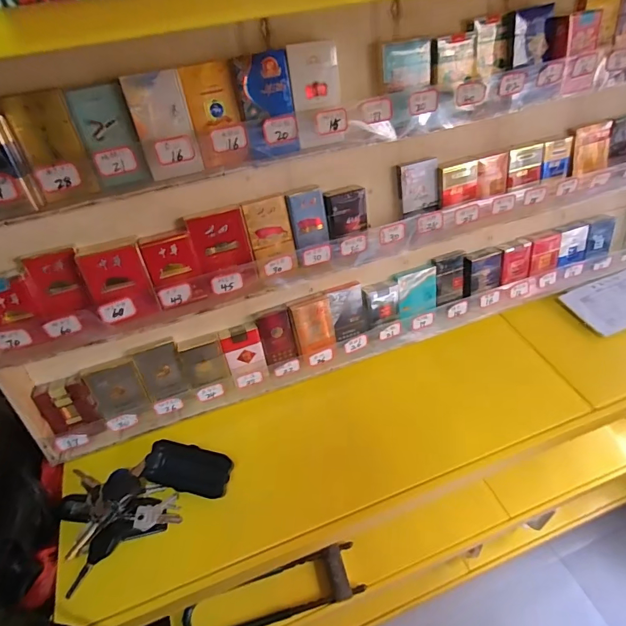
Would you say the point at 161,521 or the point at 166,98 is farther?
the point at 161,521

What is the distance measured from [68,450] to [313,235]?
1.415 ft

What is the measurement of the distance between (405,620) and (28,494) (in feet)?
4.369

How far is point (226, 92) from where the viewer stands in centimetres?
43.2

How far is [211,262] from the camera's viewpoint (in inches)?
20.32

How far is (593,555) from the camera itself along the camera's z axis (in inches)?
53.88

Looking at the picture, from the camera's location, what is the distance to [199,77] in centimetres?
41.8

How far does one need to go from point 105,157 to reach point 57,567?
44.6 centimetres

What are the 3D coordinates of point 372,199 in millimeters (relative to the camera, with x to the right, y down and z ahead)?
(81, -154, 564)

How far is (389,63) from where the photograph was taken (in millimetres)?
485

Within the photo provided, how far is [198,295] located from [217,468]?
21.2cm

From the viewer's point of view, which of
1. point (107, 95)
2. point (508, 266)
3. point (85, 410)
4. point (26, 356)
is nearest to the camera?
point (107, 95)

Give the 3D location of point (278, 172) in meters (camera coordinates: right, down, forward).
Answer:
(-0.042, -0.172, 0.508)

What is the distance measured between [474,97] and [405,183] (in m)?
0.126

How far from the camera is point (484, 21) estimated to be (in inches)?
19.69

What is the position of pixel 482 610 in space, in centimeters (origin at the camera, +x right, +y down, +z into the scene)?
(55.3, 97.4, 135.5)

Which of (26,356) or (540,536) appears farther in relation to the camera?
(540,536)

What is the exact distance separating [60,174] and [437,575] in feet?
4.368

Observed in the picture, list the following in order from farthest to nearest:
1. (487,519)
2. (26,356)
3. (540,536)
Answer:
(540,536) → (487,519) → (26,356)

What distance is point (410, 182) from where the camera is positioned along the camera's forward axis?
56.6 centimetres

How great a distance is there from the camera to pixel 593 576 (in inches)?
52.61

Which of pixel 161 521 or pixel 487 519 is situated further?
pixel 487 519

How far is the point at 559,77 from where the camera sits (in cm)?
52.6
